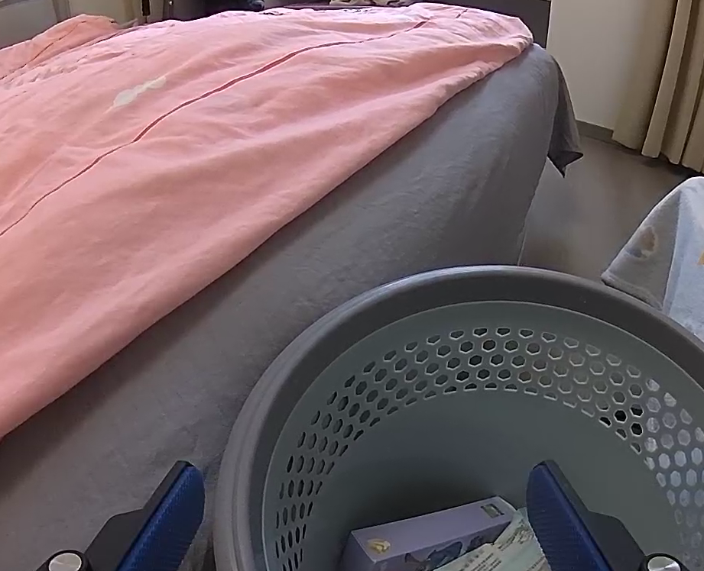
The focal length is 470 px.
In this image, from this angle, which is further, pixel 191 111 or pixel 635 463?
pixel 191 111

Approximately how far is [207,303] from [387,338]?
0.318ft

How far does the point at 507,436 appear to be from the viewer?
0.31 metres

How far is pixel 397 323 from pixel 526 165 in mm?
515

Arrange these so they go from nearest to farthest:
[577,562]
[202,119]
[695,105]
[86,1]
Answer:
1. [577,562]
2. [202,119]
3. [695,105]
4. [86,1]

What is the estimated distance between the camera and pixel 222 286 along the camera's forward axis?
9.21 inches

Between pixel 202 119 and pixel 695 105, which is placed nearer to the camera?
pixel 202 119

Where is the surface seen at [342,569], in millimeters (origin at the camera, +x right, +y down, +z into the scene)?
(-7, 193, 279)

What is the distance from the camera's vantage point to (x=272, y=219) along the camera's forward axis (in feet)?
0.85

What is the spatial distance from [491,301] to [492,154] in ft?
0.86

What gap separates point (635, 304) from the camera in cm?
23.1

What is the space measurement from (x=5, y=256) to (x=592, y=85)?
6.787 feet

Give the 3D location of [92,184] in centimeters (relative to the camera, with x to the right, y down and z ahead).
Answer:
(-14.9, -6.3, 24.0)

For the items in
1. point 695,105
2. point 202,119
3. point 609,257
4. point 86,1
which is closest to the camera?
point 202,119

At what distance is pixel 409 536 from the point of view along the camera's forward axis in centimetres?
29.2

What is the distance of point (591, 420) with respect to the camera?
10.76 inches

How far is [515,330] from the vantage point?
0.27 m

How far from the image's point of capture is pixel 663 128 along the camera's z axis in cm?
149.5

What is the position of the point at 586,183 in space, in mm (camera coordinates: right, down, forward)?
(802, -378, 1465)

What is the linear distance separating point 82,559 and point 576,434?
0.30 m

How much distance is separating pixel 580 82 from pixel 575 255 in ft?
3.38

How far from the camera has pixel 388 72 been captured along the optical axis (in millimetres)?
436

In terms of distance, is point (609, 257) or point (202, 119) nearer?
point (202, 119)
